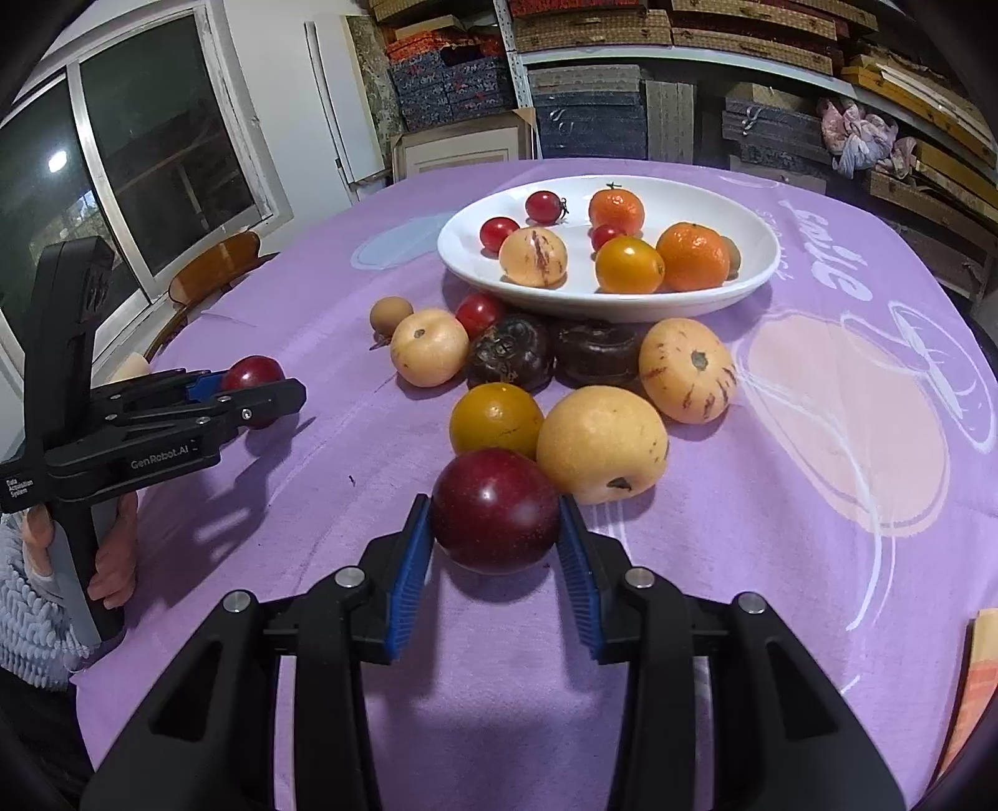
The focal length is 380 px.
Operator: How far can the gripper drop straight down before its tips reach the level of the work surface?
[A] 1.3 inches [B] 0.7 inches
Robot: B
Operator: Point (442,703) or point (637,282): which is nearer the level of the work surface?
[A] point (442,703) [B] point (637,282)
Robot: A
